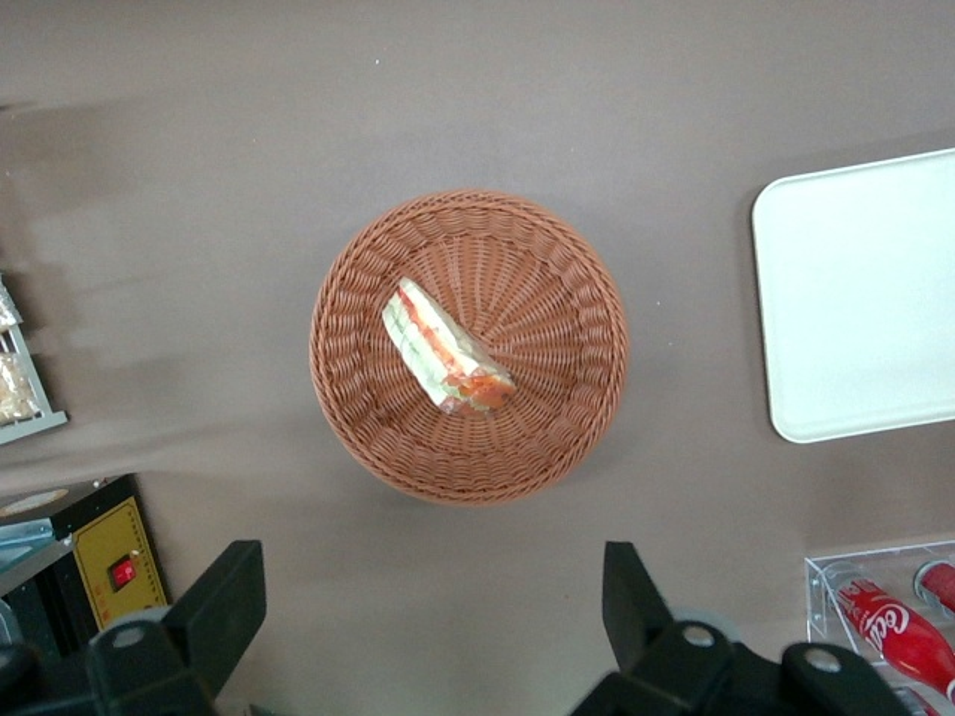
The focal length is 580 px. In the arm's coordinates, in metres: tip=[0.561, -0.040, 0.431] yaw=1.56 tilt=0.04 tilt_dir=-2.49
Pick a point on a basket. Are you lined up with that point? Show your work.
Basket: pixel (502, 264)
Going straight down, the gripper lands at: (474, 379)
Gap right in the picture ≈ 0.024 m
Gap up in the picture ≈ 0.095 m
Picture right, in the arm's axes = (cos(yaw), sin(yaw)) = (cos(1.56), sin(1.56)) = (0.011, 1.000)
Picture up, in the arm's axes = (-sin(yaw), cos(yaw)) = (-1.000, 0.011)
Move = gap right × picture right + gap up × picture up = 0.024 × (0.011, 1.000) + 0.095 × (-1.000, 0.011) = (-0.095, 0.025) m
Goal = tip + move = (0.561, -0.040) + (-0.095, 0.025) = (0.466, -0.015) m
Distance to move = √((-0.095)² + 0.025²) = 0.098 m
Lined up (within 0.02 m)? 0.098 ≥ 0.02, so no
